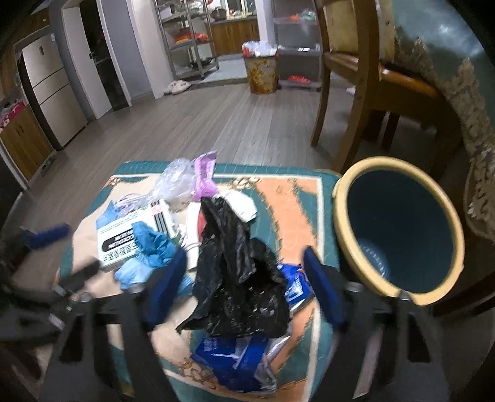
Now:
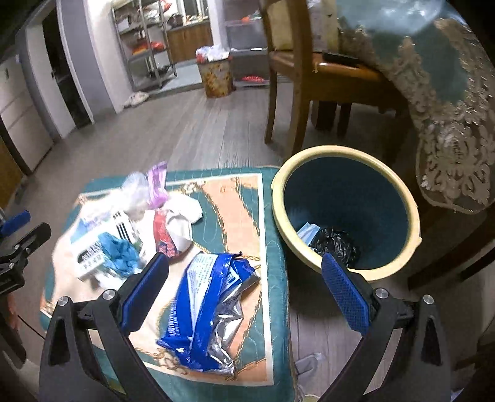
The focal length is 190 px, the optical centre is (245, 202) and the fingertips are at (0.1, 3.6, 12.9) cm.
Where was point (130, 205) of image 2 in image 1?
[172, 193]
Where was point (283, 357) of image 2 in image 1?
[323, 377]
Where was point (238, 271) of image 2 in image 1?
[302, 286]
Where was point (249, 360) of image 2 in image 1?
[289, 380]
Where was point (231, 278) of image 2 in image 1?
[292, 293]
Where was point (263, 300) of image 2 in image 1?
[314, 317]
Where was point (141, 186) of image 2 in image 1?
[186, 175]
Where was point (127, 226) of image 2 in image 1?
[167, 218]
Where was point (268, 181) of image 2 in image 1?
[329, 187]
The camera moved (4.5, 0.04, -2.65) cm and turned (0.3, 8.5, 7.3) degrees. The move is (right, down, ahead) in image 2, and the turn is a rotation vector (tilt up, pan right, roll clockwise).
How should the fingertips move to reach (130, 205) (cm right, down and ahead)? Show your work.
Same point in image 1: (172, 193)
Lens distortion: too large to triangulate
Depth: about 28.8 cm
Right of the camera: about -20.1 cm
Down from the camera: about 0.5 cm
Offset = (right, down, depth) - fingertips = (-20.1, 0.5, 28.8) - (0.1, 3.6, 12.9) = (-20.2, -3.1, 15.9) cm
Is that point where the fingertips would close? no
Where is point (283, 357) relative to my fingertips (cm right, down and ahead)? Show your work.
Same point in image 1: (323, 377)
Lens distortion: too large to triangulate
Depth: about 16.8 cm
Right of the camera: about 4.6 cm
Down from the camera: about 18.5 cm
Offset = (right, down, depth) - fingertips = (4.6, 18.5, 16.8) - (0.1, 3.6, 12.9) = (4.5, 14.9, 3.9) cm
Is that point where the fingertips would close? no
